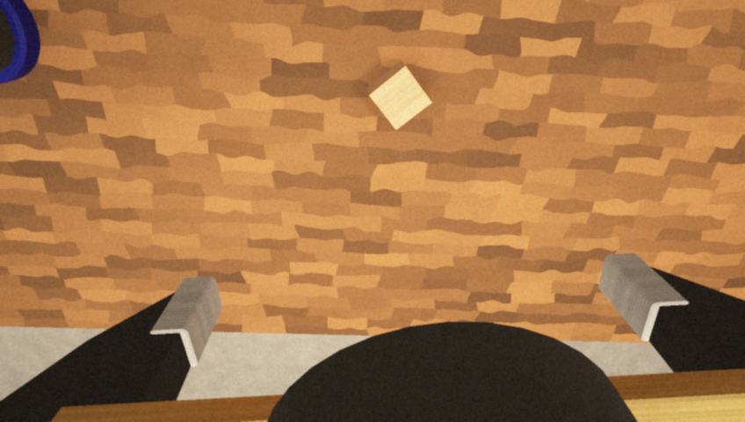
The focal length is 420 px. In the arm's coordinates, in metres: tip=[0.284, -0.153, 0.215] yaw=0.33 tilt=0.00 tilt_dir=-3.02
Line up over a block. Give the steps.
Block: pixel (398, 95)
Spot straight below the gripper: (378, 96)
Gap right in the picture ≈ 0.017 m
Gap up in the picture ≈ 0.000 m
Picture right, in the arm's axes = (cos(yaw), sin(yaw)) = (cos(0.33), sin(0.33)) = (0.946, 0.324)
Picture up, in the arm's axes = (-sin(yaw), cos(yaw)) = (-0.324, 0.946)
Move = gap right · picture right + gap up · picture up = 0.017 · (0.946, 0.324) + 0.000 · (-0.324, 0.946) = (0.016, 0.006) m
New position = tip + move = (0.284, -0.153) + (0.016, 0.006) = (0.300, -0.147) m
Distance to move = √(0.016² + 0.006²) = 0.017 m
Lined up before moving (within 0.02 m)? 0.017 < 0.02, so yes
